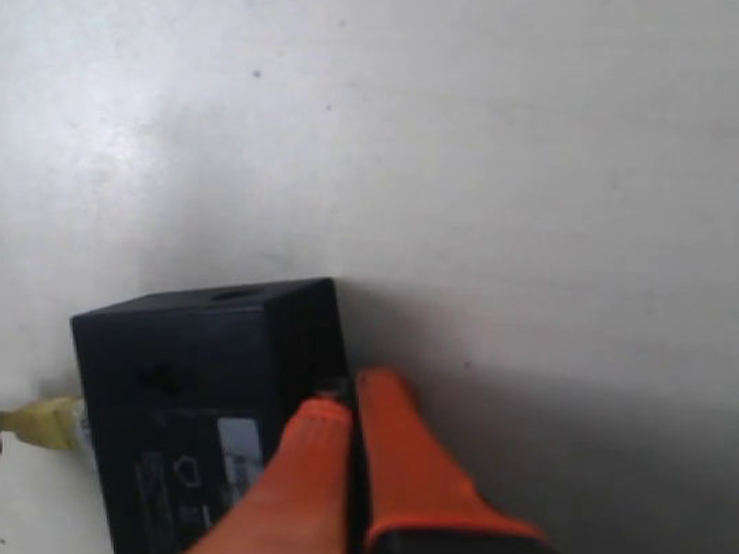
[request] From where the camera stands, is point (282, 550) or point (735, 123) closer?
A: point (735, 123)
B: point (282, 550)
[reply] B
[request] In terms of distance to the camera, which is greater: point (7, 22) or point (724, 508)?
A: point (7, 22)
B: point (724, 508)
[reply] A
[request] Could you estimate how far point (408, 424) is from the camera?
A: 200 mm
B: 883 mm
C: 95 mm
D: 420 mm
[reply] C
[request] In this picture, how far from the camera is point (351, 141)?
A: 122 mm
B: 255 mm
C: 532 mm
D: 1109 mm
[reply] A
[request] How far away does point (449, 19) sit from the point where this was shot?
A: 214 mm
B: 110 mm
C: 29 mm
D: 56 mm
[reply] B
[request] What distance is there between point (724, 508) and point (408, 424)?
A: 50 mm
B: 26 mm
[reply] A
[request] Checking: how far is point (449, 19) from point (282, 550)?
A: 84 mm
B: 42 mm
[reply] A
